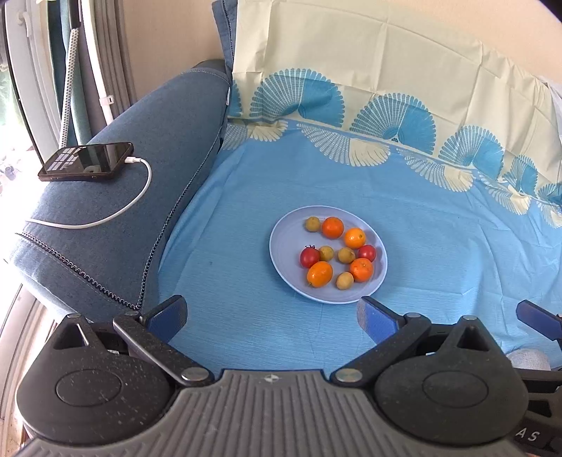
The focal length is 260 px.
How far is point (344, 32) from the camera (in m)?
0.50
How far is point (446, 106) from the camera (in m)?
0.57
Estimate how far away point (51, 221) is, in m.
0.23
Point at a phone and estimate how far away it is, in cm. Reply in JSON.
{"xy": [88, 162], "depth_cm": 28.4}
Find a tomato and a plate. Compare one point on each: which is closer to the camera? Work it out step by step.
Tomato: pixel (320, 273), depth ≈ 37.2 cm
Plate: pixel (289, 237), depth ≈ 43.5 cm
Depths: 37.2 < 43.5
Closer: tomato
